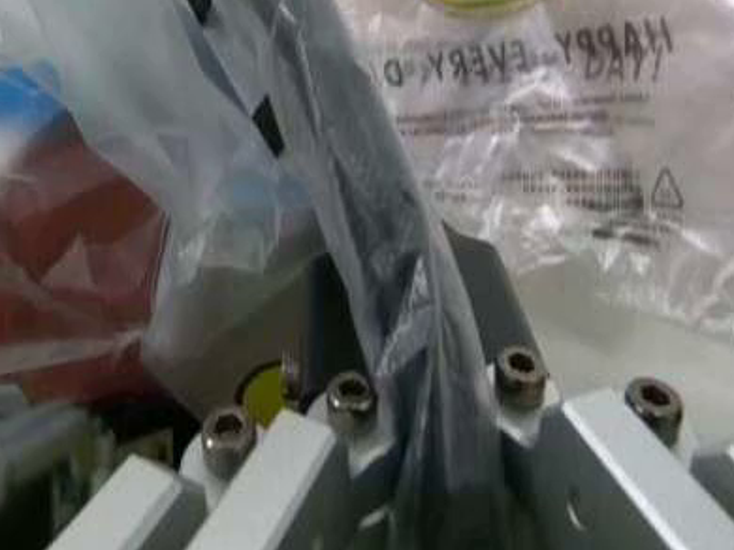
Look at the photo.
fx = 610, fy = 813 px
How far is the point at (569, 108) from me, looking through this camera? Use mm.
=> Approximately 379 millimeters.
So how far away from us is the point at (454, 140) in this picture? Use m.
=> Its depth is about 0.415 meters.
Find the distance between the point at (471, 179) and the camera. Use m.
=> Approximately 0.414 meters.
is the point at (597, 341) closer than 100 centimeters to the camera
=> yes
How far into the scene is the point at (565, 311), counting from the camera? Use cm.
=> Roughly 49.2 centimeters.
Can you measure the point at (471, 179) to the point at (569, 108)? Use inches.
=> Looks like 2.8 inches.
